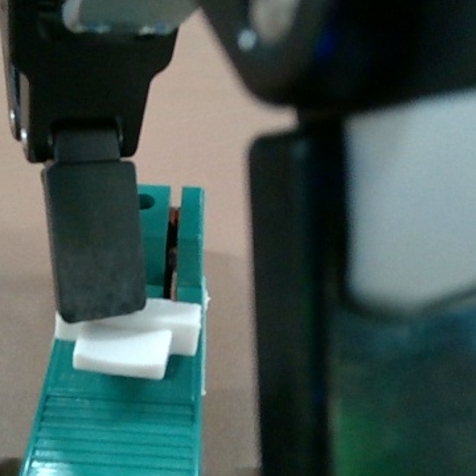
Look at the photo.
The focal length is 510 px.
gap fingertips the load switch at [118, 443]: 0.041 m
